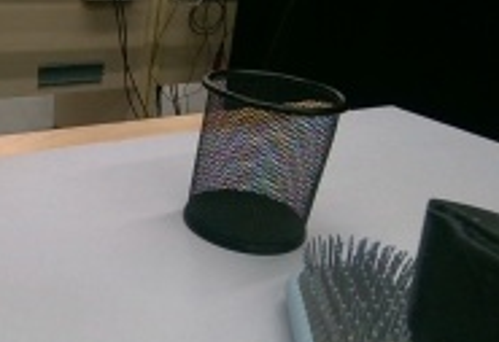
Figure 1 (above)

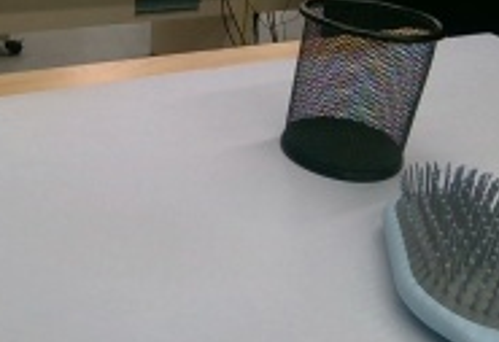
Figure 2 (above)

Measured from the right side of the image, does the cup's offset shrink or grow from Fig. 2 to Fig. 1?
grow

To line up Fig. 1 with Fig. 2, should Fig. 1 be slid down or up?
up

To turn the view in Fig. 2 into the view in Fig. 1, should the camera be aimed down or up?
up

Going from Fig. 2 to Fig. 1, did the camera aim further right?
yes

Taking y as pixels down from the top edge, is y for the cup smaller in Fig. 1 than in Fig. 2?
no

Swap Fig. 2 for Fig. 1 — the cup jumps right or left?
left

